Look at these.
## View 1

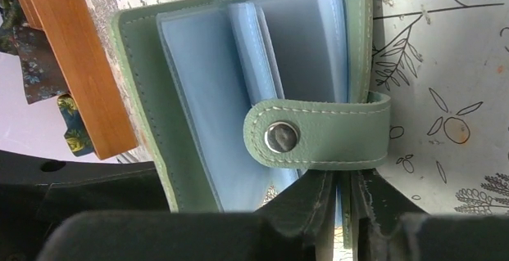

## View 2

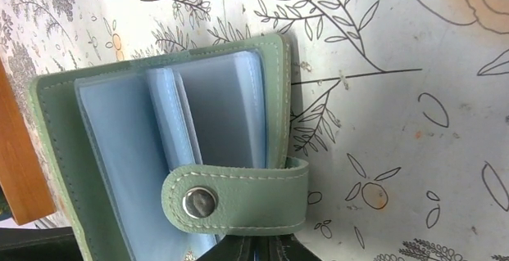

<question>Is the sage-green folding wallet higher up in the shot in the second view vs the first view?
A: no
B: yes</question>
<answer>A</answer>
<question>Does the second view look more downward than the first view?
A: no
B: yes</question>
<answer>A</answer>
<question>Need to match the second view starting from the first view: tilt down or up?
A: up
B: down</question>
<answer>A</answer>
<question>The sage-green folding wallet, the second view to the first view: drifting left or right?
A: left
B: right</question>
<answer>B</answer>
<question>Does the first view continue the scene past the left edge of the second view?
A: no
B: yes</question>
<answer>B</answer>
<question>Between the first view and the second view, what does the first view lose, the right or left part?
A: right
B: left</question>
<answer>A</answer>
